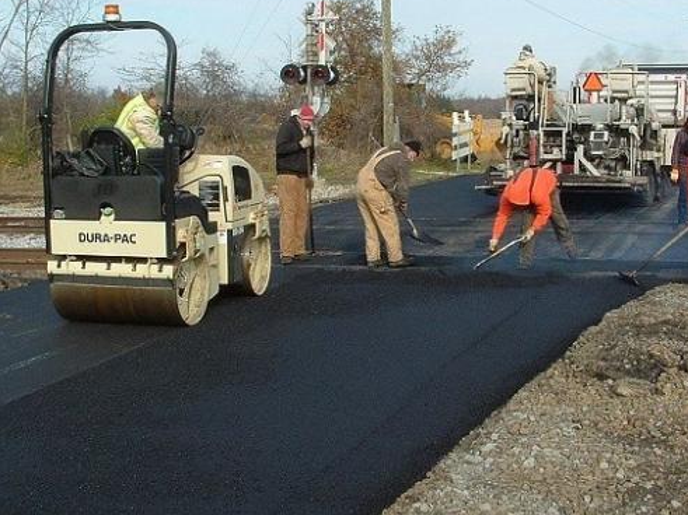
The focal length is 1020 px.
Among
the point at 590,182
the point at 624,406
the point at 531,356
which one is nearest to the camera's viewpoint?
the point at 624,406

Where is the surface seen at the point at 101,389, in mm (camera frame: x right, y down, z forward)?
(-1473, 805, 6205)

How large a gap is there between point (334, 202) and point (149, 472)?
15.3 meters

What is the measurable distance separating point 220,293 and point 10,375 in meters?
3.01

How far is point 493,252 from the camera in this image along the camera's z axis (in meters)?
10.8

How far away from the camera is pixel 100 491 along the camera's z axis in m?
4.58

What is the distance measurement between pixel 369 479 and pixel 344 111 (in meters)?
32.6

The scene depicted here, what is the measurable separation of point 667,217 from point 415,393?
37.0 ft

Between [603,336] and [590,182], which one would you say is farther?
[590,182]

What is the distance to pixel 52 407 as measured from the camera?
583 centimetres

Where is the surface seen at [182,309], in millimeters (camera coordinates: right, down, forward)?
(-1222, 398, 7746)

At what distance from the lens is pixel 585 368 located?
21.6ft

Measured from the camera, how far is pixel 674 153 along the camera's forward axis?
52.4ft

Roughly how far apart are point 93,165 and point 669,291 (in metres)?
5.14

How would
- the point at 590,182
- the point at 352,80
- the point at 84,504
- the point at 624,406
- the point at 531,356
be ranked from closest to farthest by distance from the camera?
the point at 84,504 → the point at 624,406 → the point at 531,356 → the point at 590,182 → the point at 352,80

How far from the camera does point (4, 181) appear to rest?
2759 cm

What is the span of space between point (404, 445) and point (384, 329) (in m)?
2.67

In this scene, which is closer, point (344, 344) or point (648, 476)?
point (648, 476)

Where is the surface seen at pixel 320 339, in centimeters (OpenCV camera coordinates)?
(-18, 60, 753)

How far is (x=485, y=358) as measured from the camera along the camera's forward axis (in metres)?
6.92

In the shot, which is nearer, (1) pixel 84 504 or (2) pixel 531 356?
(1) pixel 84 504

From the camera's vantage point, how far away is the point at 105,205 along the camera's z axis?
292 inches

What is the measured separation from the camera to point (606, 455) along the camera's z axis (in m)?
5.05
